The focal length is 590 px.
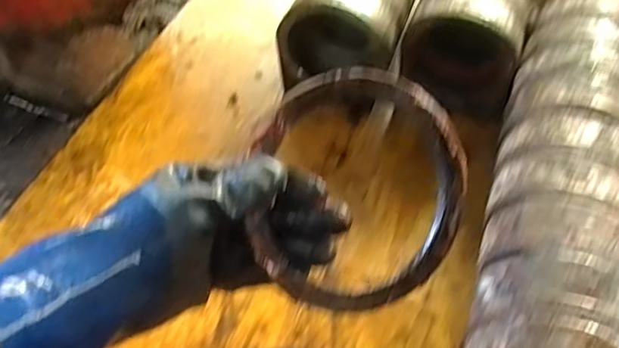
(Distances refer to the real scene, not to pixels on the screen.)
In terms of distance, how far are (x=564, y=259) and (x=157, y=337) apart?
565 millimetres

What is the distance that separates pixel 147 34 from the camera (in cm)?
129.4

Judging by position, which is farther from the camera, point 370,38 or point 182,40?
point 182,40

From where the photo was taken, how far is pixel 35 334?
279 millimetres

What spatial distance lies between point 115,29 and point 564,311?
90.7cm

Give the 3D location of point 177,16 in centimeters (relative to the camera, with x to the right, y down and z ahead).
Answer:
(-30.1, -35.9, 134.0)

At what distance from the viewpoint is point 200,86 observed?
1202 millimetres

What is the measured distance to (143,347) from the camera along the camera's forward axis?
84.5cm

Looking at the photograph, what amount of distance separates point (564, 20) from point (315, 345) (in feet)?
2.31

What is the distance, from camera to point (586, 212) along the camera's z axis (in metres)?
0.76

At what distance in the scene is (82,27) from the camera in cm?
102.4

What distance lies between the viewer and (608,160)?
81.4 centimetres

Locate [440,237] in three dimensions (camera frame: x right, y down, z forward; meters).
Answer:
(0.090, 0.044, 0.404)

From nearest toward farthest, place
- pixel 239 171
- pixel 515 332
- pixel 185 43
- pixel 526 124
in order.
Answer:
pixel 239 171
pixel 515 332
pixel 526 124
pixel 185 43

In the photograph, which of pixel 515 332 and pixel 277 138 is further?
pixel 515 332

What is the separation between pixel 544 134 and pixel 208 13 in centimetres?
80.9

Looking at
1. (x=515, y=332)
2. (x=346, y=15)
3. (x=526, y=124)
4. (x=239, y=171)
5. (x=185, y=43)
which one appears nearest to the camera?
(x=239, y=171)

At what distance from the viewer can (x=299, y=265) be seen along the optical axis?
14.76 inches

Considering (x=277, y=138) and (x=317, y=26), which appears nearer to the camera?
(x=277, y=138)

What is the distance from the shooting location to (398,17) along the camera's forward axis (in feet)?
3.56

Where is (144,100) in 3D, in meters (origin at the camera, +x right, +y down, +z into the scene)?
(-0.326, -0.146, 1.160)

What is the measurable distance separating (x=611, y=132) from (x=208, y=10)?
89.2 cm

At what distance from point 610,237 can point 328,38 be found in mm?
578
